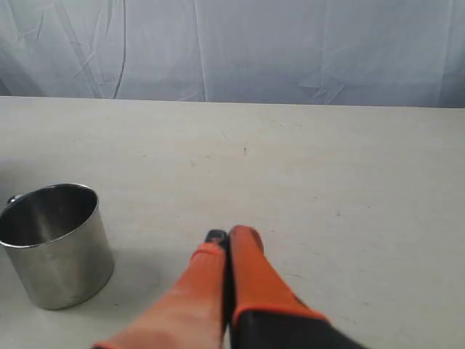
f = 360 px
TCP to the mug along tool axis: 0.138 m.
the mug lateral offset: Left by 0.134 m.
